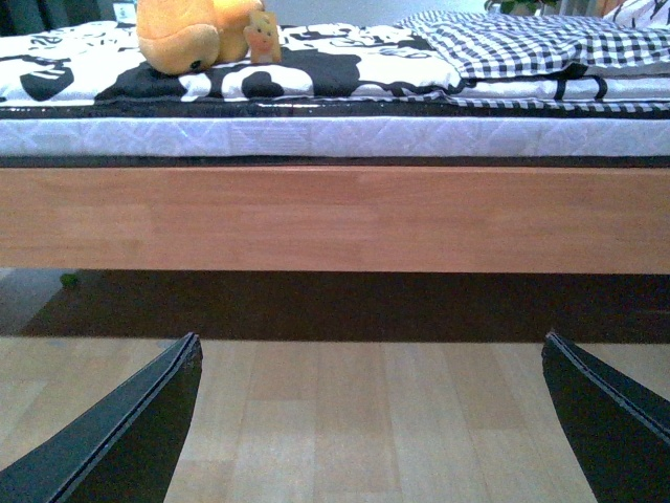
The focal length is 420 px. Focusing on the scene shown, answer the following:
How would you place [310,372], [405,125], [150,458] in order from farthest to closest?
[310,372], [405,125], [150,458]

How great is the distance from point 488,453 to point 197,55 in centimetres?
76.5

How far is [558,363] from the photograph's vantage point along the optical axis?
3.65 inches

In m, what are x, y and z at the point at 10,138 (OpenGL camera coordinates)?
(-0.472, 0.171, -0.600)

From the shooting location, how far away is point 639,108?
59.3 centimetres

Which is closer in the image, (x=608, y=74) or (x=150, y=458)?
(x=150, y=458)

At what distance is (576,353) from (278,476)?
0.643 m

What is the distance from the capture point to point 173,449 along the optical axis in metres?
0.084

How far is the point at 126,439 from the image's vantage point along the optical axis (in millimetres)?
70

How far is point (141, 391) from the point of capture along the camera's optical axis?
0.078 meters

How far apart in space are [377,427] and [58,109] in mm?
702

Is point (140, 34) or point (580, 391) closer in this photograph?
point (580, 391)

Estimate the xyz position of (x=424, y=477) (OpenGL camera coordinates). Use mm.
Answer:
(135, -335, -627)

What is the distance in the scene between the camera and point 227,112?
1.944ft

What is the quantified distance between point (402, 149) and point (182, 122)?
317mm

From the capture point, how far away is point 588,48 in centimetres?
64.2

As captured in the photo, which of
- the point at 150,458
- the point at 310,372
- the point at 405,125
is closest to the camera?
the point at 150,458

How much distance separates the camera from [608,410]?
0.258 feet

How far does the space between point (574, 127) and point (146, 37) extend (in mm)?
633

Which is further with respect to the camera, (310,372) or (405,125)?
(310,372)

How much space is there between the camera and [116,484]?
68 mm

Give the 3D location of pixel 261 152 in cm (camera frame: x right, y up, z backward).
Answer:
(-10.7, 15.1, -60.5)

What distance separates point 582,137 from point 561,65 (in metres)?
0.120
